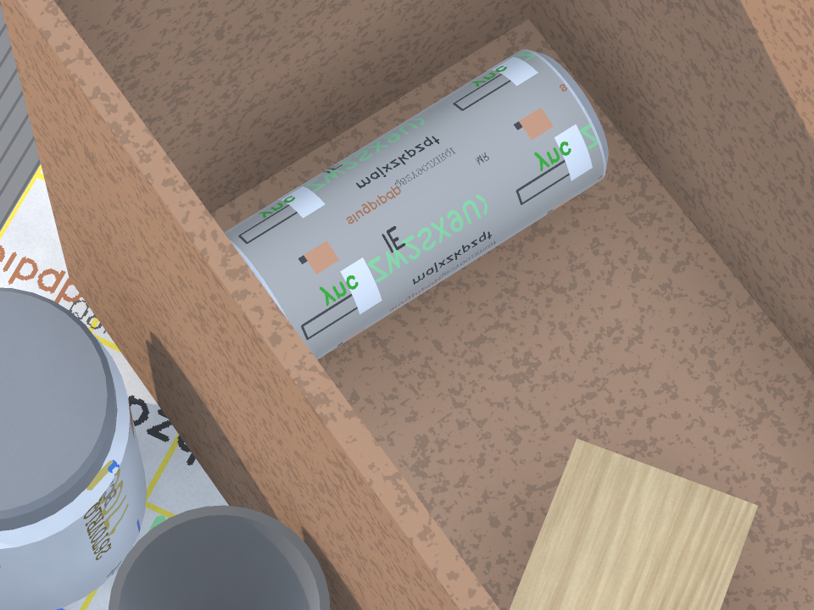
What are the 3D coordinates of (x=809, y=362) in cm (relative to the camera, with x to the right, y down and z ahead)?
(13.8, 2.0, 97.2)

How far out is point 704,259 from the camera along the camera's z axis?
99.2 centimetres

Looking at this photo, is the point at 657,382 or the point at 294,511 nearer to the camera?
the point at 294,511

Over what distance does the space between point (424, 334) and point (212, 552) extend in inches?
5.63

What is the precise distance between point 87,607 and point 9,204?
32.80 inches

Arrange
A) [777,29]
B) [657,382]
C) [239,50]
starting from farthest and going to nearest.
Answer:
[657,382], [239,50], [777,29]

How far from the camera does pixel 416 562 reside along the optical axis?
0.730 metres

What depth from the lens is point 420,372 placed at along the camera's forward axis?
974 mm

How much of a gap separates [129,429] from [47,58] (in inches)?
5.73

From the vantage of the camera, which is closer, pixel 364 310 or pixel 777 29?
pixel 777 29

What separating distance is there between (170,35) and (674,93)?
17.9cm

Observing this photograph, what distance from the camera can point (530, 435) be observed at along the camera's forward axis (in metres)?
0.965

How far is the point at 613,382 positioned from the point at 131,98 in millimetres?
201

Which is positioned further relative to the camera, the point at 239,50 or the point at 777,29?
the point at 239,50

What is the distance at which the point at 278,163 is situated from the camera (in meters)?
0.997

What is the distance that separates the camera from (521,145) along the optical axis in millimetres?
952

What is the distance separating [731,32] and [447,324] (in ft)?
0.541

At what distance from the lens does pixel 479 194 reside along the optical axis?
948 mm

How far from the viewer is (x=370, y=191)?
942 millimetres

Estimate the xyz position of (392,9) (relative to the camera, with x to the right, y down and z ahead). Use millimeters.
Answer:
(-5, -99, 951)

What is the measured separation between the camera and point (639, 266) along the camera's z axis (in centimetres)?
99.0

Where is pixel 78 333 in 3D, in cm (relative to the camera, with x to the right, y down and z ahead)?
(-10.2, 0.9, 87.7)

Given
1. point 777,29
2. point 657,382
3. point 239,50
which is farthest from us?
point 657,382
